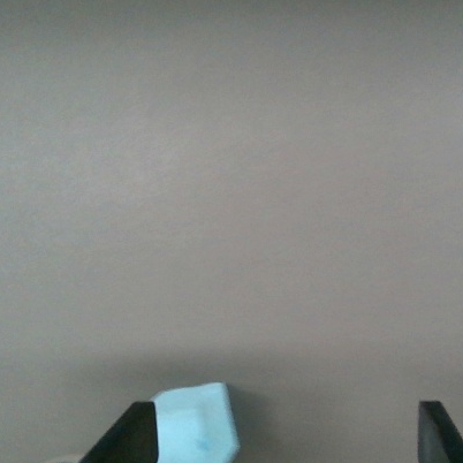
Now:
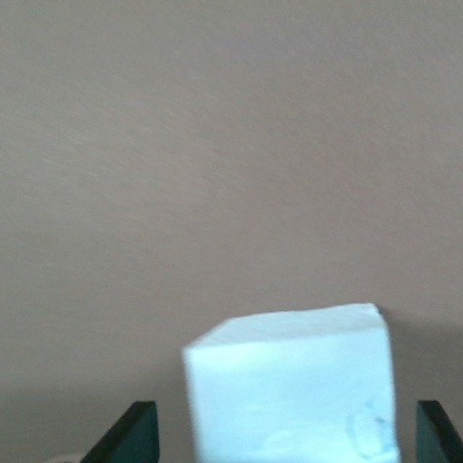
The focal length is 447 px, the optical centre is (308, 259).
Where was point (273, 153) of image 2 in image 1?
[177, 320]
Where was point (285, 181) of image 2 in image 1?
[182, 332]
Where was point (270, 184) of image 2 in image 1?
[175, 333]
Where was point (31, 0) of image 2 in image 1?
[71, 242]
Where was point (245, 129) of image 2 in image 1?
[165, 308]
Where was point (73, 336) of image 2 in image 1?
[89, 394]
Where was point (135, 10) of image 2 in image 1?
[116, 250]
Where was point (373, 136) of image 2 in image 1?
[221, 315]
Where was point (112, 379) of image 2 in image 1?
[106, 414]
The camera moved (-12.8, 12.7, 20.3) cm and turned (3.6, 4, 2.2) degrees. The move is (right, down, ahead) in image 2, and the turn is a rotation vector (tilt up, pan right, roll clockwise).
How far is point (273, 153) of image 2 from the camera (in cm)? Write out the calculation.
Same point in image 1: (177, 320)
Lens distortion: small
Without the rotation = (177, 320) rotated by (-3.6, -4, -2.2) degrees = (144, 356)
Parallax in y = 356 − 153 = 203 px
Pixels from centre = 356 − 259 = 97 px
Depth = (focal length × move down − pixels from centre × move ahead) ÷ parallax = (447 × 12.7 − 97 × 20.3) ÷ 203 = (5676.9 − 1969.1) ÷ 203 = 3707.8 ÷ 203 = 18.3 cm
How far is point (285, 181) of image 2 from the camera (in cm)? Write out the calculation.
Same point in image 1: (182, 332)
Lens distortion: small
Without the rotation = (182, 332) rotated by (-3.6, -4, -2.2) degrees = (149, 369)
Parallax in y = 369 − 181 = 188 px
Pixels from centre = 369 − 259 = 110 px
Depth = (focal length × move down − pixels from centre × move ahead) ÷ parallax = (447 × 12.7 − 110 × 20.3) ÷ 188 = (5676.9 − 2233) ÷ 188 = 3443.9 ÷ 188 = 18.3 cm
